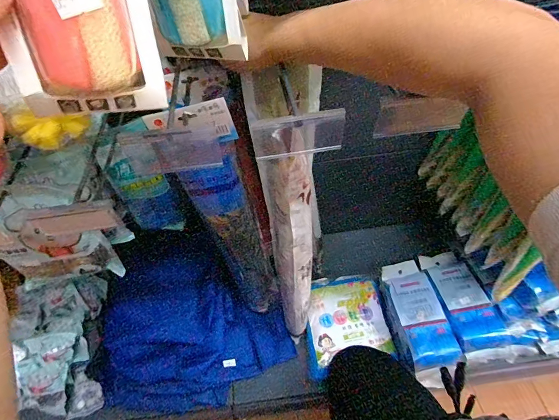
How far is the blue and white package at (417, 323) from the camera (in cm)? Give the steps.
Opposite edges: (387, 265), (441, 387)
True size ≈ 27.6 cm
Size in pixels = √((441 − 387)² + (387 − 265)²) = 133 px
Focal length ≈ 350 px
Distance from the camera = focal length × true size / size in pixels = 350 × 27.6 / 133 = 72.6 cm
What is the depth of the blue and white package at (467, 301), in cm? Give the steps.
Opposite edges: (442, 253), (495, 360)
True size ≈ 25.1 cm
Size in pixels = √((495 − 442)² + (360 − 253)²) = 119 px
Distance from the camera = focal length × true size / size in pixels = 350 × 25.1 / 119 = 73.8 cm
